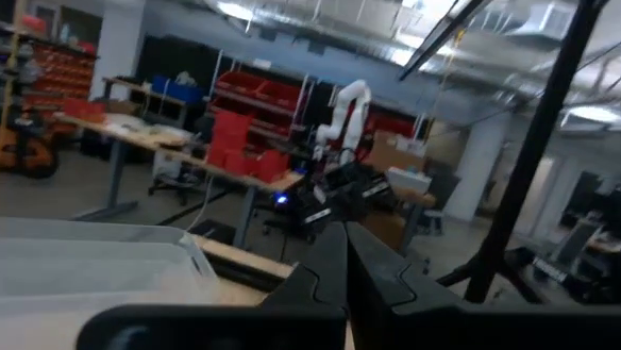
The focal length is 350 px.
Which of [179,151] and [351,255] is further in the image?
[179,151]

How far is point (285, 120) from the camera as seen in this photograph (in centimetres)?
446.1

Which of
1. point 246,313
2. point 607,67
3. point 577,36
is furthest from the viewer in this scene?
point 607,67

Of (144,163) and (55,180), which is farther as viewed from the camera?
(144,163)

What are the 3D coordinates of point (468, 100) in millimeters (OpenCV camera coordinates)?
(2373, -1117, 5141)

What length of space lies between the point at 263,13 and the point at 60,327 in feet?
17.064

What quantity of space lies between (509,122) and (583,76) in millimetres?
1097

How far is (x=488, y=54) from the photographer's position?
4.657 metres

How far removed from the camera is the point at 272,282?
88.6 centimetres

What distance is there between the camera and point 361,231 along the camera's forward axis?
3.84 inches

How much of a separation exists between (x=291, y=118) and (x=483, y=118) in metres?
2.941

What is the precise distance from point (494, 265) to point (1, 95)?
4318 mm

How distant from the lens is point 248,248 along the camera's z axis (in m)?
3.161

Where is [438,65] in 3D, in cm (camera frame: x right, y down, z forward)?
(189.2, -161.5, 506.9)

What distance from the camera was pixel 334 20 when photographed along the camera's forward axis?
4.805 meters

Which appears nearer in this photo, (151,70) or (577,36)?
(577,36)

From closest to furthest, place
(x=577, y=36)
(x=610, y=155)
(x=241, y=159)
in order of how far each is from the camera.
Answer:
(x=577, y=36) → (x=241, y=159) → (x=610, y=155)

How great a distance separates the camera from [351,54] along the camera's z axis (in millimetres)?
5185

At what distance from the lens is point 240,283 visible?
0.852 metres

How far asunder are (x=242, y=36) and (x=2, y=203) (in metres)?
3.636

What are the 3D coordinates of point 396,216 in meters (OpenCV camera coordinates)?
(0.681, 0.332, 2.727)

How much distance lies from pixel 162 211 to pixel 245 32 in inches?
121.00

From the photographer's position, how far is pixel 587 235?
3.397 m
